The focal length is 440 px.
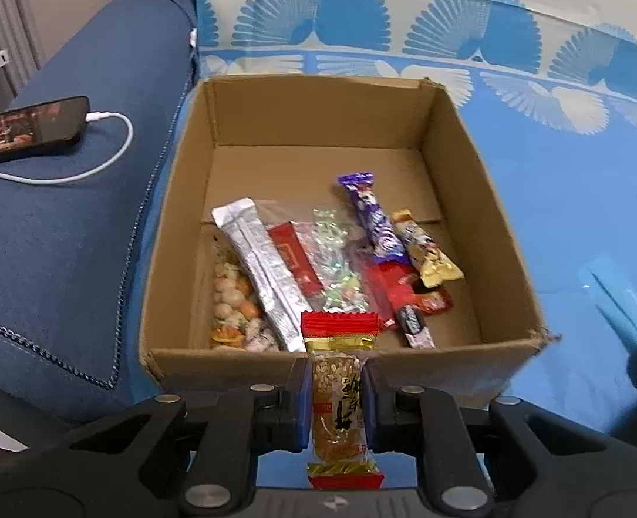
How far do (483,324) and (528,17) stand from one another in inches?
24.20

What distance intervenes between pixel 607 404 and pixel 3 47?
1202 millimetres

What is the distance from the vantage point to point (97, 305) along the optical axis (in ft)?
1.11

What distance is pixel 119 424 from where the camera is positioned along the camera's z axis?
81 millimetres

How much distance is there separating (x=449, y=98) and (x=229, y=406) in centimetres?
44.7

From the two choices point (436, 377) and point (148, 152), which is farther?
point (148, 152)

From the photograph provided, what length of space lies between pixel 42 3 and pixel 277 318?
99.1 cm

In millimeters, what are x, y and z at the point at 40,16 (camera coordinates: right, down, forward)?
(-678, -581, 774)

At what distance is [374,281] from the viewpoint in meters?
0.41

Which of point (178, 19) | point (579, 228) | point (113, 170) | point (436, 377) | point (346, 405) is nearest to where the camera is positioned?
point (346, 405)

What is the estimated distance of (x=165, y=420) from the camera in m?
0.08

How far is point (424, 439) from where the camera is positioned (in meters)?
0.08

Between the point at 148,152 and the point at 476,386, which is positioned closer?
the point at 476,386

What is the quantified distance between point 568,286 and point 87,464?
512 mm

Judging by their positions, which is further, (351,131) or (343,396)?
(351,131)

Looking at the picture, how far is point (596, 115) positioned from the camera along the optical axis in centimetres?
67.1

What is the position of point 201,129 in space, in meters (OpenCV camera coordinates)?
(-0.129, -0.141, 0.452)

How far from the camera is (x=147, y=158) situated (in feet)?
1.47

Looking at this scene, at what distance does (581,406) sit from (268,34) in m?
0.70

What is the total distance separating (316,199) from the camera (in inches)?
18.97

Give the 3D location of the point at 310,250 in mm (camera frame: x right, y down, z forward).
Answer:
(-8, -8, 413)

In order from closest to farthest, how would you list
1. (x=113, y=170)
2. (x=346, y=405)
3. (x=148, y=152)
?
1. (x=346, y=405)
2. (x=113, y=170)
3. (x=148, y=152)

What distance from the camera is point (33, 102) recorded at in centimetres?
38.5
